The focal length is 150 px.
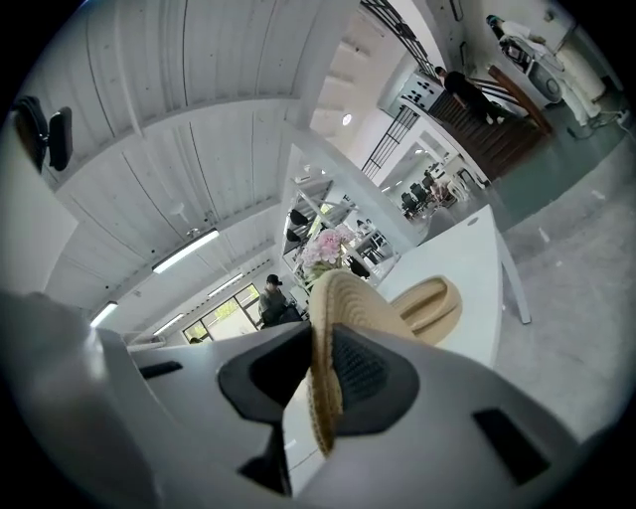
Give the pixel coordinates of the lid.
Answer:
(340, 295)

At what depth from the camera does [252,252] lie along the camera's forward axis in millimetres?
4109

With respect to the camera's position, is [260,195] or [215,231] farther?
[260,195]

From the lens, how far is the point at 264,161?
1.99 m

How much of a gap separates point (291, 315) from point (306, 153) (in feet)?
6.55

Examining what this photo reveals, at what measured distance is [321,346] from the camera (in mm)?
96

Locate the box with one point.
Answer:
[439, 304]

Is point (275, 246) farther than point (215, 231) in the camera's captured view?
Yes

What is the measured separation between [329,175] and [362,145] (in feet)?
19.78

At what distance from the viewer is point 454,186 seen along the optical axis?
215.3 centimetres

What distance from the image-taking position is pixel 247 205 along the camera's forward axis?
2.54 m

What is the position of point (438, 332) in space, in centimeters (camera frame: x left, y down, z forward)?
(-21.8, 15.5, 22.0)

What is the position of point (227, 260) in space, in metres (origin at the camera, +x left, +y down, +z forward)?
(2.539, 0.273, 3.566)

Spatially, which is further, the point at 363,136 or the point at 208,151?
the point at 363,136

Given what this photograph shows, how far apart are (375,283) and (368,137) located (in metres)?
6.80

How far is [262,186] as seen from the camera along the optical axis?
7.919ft

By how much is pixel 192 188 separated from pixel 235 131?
879 millimetres

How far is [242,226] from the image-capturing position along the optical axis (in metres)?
2.94

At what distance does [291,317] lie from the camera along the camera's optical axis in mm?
1708
